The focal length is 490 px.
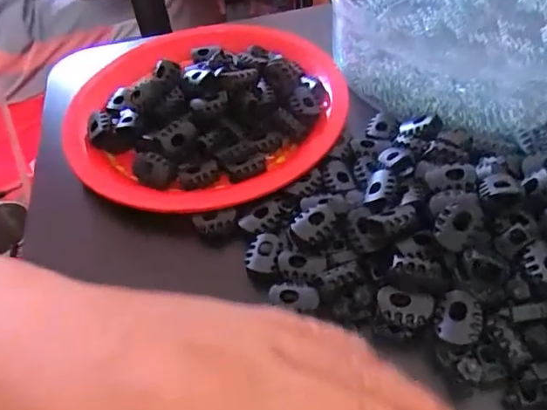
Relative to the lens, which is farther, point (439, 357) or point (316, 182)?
point (316, 182)

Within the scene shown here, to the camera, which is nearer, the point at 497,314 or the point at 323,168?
the point at 497,314

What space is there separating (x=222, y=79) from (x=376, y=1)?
0.141m

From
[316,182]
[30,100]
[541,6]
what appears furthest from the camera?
[30,100]

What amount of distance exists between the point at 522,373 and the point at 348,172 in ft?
0.389

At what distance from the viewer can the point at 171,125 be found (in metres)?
0.269

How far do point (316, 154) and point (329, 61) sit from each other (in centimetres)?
7.9

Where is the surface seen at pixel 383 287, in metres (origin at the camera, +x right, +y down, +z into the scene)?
(0.045, 0.034, 0.200)

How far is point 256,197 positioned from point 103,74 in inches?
5.99

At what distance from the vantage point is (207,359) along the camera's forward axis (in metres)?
0.127

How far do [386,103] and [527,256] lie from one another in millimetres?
127

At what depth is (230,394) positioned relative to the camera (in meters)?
0.122

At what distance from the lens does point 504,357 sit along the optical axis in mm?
181

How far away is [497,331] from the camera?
183 mm

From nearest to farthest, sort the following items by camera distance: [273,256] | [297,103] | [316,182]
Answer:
[273,256] < [316,182] < [297,103]

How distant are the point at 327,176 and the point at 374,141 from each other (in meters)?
0.036

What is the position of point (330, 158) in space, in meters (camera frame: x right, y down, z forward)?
(0.030, -0.024, 0.256)

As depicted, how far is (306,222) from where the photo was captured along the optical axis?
0.224 m

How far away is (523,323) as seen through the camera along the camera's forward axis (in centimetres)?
18.0

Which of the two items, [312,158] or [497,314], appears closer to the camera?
[497,314]

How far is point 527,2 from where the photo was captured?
1.097ft

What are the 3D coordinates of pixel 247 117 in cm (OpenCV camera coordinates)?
(-1.5, -4.9, 27.5)

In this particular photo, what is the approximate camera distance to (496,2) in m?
0.338
